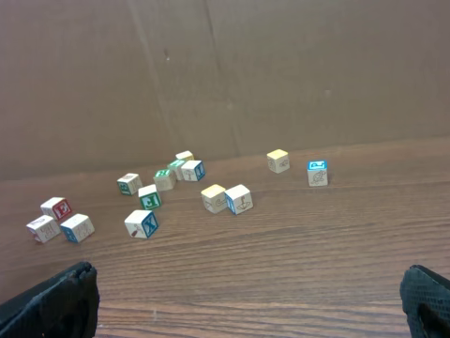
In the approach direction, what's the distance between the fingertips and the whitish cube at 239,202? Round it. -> About 32 cm.
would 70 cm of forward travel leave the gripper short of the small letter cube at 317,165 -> No.
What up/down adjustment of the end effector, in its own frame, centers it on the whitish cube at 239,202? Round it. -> 16 cm down.
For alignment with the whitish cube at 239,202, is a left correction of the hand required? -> Yes.
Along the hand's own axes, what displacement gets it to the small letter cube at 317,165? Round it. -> 9 cm to the right / 13 cm down / 37 cm forward.
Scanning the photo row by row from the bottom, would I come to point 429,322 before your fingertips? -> Yes.
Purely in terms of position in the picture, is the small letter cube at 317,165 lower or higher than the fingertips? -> Higher.
